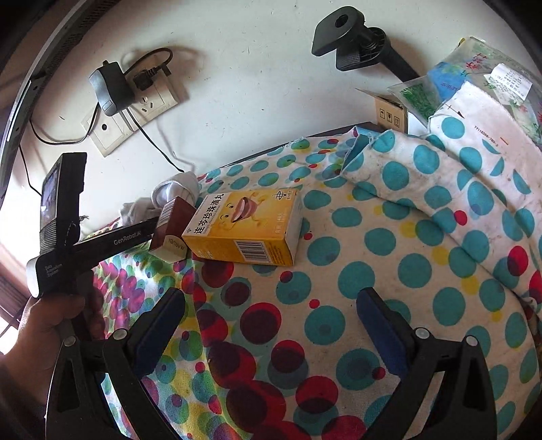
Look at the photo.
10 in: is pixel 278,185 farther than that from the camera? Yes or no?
no
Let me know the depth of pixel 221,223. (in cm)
15 cm
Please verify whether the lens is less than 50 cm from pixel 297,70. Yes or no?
yes
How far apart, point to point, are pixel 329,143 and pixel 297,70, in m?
0.11 m
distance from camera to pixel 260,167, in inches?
10 in
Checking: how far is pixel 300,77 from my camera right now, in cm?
22 cm
